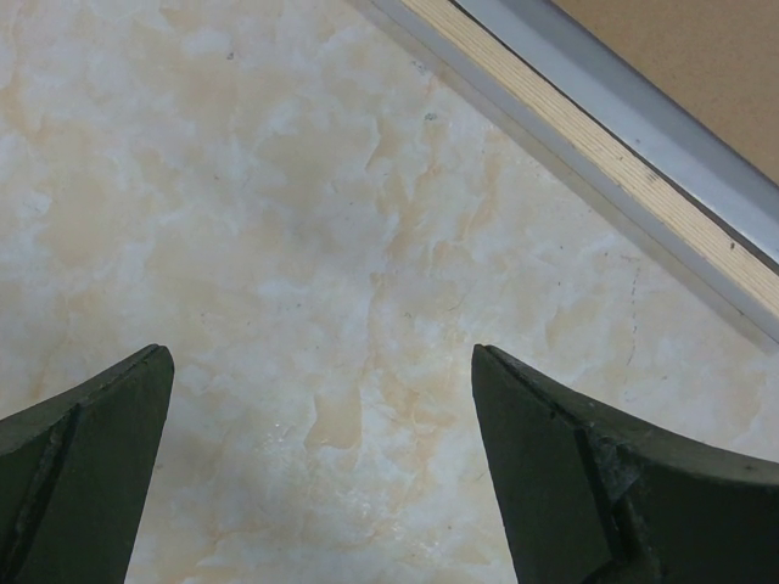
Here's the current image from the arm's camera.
find the forward offset of the brown backing board at pixel x=732, y=54 from the fingertips along the gripper's axis
Use centimetres.
Around 15.8 cm
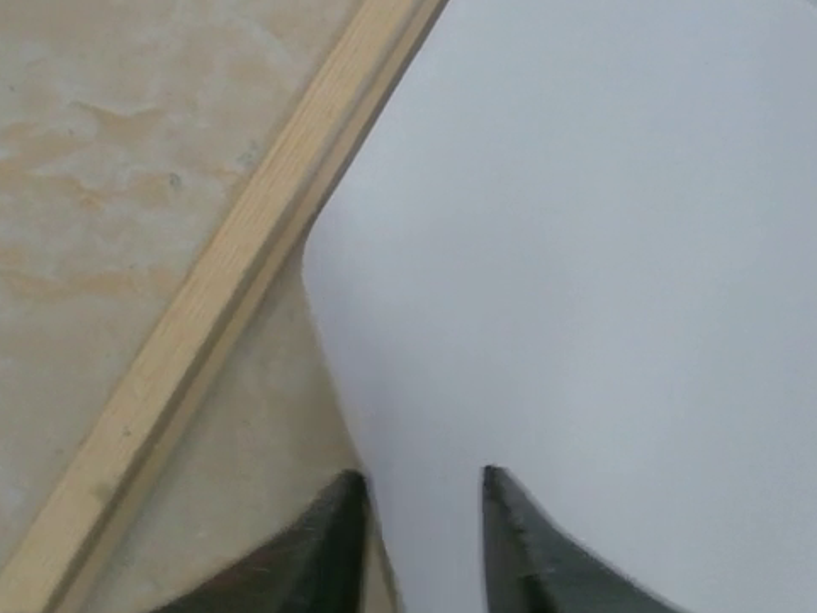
find the forward offset of the white sheet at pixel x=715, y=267 from the fingertips along the gripper's axis
Use centimetres.
Around 12.9 cm
